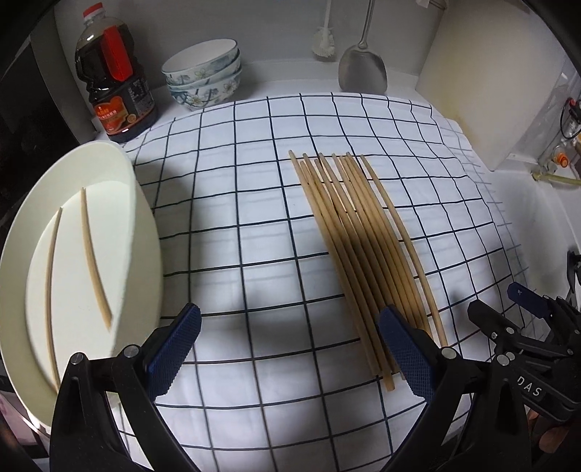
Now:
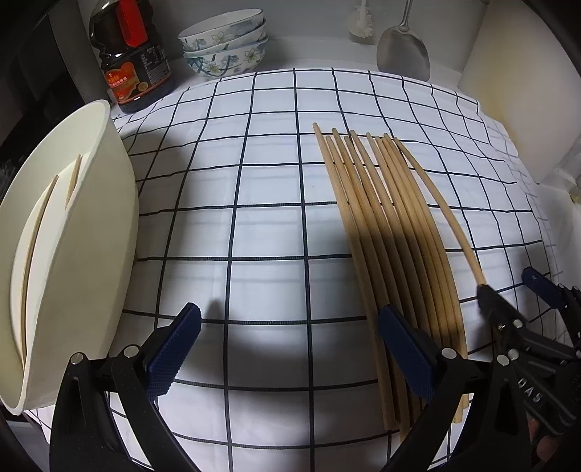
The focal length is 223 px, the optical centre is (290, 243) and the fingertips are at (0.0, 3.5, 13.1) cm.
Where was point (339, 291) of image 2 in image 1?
[323, 279]
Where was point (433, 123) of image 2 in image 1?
[389, 134]
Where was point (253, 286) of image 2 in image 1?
[261, 283]
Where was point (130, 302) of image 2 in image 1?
[165, 310]
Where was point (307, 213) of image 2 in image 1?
[292, 226]
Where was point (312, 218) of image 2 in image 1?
[297, 229]
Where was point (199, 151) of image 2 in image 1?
[198, 181]
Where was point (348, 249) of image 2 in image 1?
[326, 249]
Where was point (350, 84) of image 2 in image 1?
[316, 108]
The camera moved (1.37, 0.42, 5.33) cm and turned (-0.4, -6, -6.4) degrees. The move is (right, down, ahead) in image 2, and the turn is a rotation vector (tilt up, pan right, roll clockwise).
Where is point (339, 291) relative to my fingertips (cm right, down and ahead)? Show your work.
Match in image 1: (323, 279)
Lens distortion: small
With the camera's turn undone = (323, 279) rotated by (0.4, 6, 6.4) degrees = (343, 283)
Shift in y = 283 − 291 = -8 px, too small to triangulate
Estimated depth ≈ 12.5 cm
Right of the camera ≈ 2.9 cm
Down from the camera ≈ 2.8 cm
From the fingertips = (right, down, depth) − fingertips = (2.9, 2.8, 12.5) − (0.0, 3.5, 13.1) = (2.9, -0.7, -0.6) cm
Between the fingers? maybe
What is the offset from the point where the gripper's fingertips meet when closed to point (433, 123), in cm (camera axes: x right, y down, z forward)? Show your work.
Match in image 1: (389, 134)
Lens distortion: too large to triangulate
Estimated depth ≈ 19.9 cm
Right of the camera ≈ 17.2 cm
Down from the camera ≈ -14.4 cm
From the fingertips = (right, down, depth) − fingertips = (17.2, -14.4, 19.9) − (0.0, 3.5, 13.1) = (17.2, -17.9, 6.8) cm
Between the fingers? no
